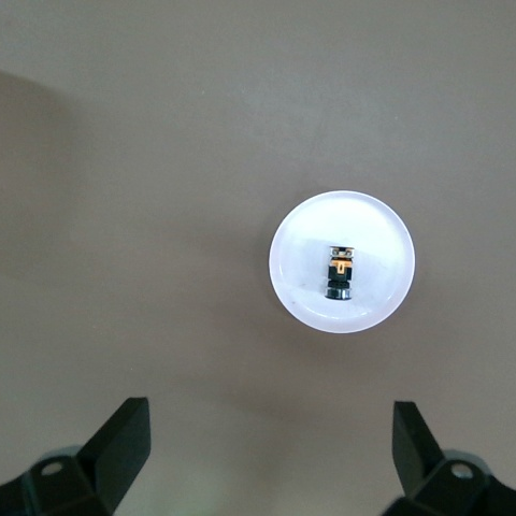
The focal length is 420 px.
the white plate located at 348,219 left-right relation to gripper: Right.
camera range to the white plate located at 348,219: 21.0 inches.
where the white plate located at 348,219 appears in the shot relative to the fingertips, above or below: Above.
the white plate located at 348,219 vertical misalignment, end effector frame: Up 2.7 inches.
